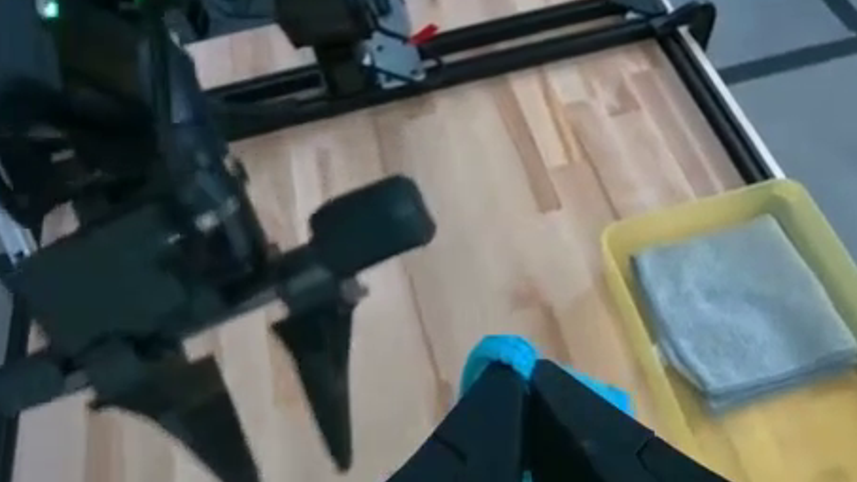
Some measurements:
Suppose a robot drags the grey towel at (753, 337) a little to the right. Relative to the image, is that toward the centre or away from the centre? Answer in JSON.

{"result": "away from the centre"}

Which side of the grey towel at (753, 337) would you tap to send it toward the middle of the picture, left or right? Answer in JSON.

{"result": "right"}

